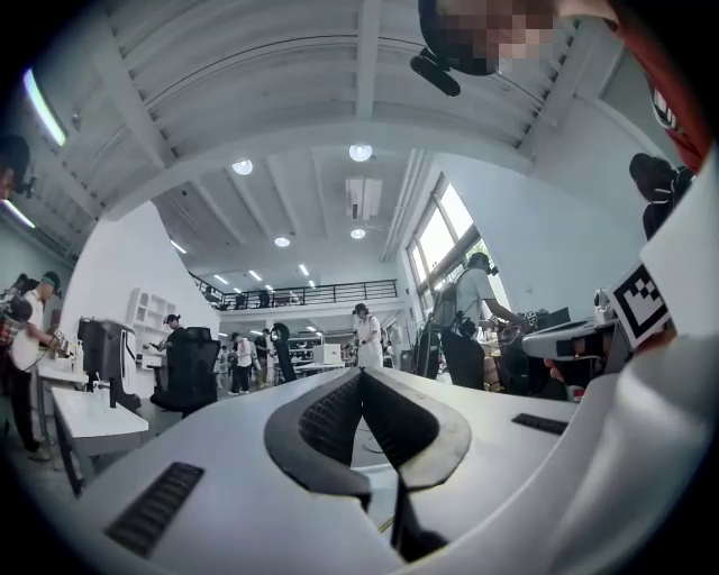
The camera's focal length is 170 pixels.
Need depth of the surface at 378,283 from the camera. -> 7.46 meters
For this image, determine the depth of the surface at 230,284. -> 7.13 meters
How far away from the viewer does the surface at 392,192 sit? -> 5.43 meters
